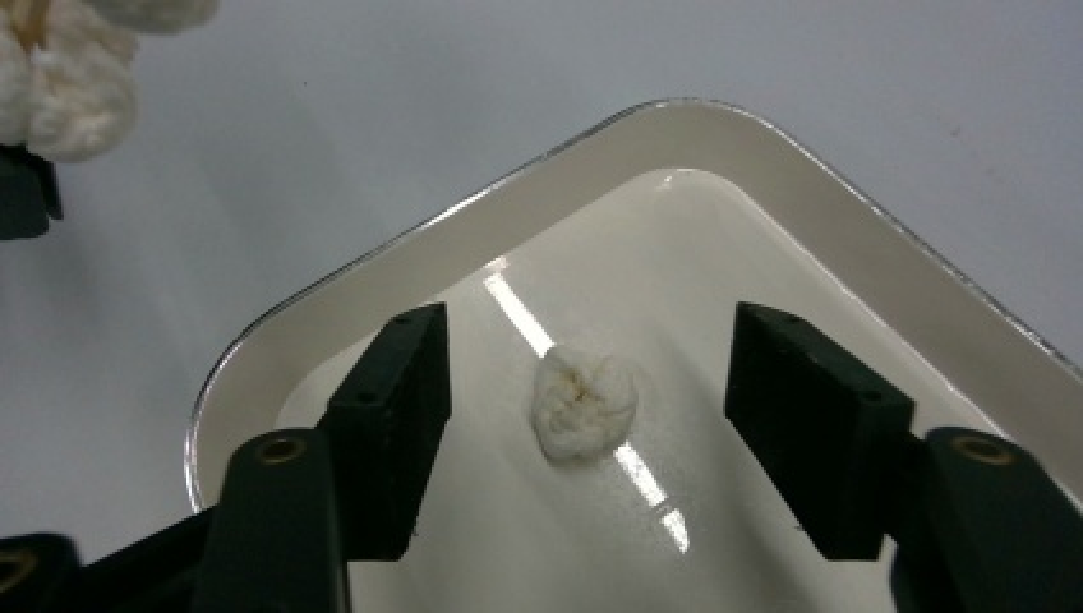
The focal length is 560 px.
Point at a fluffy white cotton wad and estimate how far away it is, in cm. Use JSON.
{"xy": [583, 386], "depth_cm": 11.5}
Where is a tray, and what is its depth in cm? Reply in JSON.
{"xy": [683, 215], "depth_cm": 14.5}
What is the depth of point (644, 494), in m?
0.114
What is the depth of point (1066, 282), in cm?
13.2
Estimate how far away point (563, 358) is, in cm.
12.1
